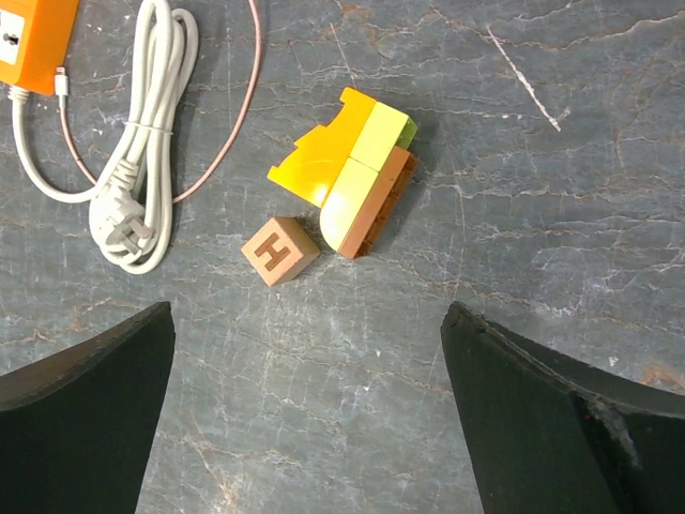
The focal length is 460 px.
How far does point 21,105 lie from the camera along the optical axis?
0.34 m

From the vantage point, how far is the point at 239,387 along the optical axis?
31.3cm

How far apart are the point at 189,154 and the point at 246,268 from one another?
0.290 ft

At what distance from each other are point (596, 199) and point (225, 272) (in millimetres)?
223

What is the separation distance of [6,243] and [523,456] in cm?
42.7

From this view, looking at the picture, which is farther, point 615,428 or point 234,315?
point 234,315

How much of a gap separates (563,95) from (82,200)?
1.062 ft

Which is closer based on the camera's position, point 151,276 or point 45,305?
point 151,276

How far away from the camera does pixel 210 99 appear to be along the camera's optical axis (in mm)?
305

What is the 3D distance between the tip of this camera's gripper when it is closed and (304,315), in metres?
0.15

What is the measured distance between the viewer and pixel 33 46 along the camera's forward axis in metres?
0.32

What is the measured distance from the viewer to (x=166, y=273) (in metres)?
0.33

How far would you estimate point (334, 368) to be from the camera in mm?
292

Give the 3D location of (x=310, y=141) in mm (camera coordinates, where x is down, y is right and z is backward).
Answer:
(-63, -18, -253)

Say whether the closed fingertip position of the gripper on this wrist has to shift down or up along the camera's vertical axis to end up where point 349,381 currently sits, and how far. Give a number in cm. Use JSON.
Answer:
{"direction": "down", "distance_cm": 6.1}

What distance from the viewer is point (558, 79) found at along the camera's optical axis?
245mm

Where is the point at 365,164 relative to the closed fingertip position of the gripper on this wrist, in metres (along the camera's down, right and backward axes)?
(-0.066, 0.023, -0.095)

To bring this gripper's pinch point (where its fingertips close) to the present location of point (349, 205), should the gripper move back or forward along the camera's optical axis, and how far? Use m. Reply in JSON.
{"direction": "forward", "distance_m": 0.099}

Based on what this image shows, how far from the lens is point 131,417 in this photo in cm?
10.9

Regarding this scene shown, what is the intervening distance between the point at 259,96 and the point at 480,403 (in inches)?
9.51

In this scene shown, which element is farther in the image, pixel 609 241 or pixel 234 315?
pixel 234 315

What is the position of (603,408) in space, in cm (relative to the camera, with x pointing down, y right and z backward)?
(2.2, 3.8, -7.0)

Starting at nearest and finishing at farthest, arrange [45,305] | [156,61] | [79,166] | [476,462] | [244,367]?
[476,462], [156,61], [244,367], [79,166], [45,305]

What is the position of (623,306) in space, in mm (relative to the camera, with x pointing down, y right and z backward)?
(25, 142, -243)

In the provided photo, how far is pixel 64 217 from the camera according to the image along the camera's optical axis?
1.149ft

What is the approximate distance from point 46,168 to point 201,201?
14.9 centimetres

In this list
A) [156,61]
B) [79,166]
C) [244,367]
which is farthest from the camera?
[79,166]
